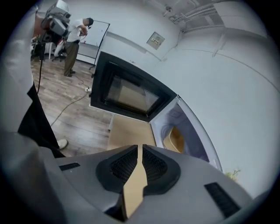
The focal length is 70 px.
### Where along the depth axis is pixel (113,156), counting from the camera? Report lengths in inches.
2.4 inches

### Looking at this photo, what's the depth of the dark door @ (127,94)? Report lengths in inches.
10.7 inches

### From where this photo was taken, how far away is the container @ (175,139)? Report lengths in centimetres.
37.1 centimetres

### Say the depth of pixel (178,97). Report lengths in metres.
0.286 metres

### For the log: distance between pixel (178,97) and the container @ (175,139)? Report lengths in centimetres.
25.8 centimetres

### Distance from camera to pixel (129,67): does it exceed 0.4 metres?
No

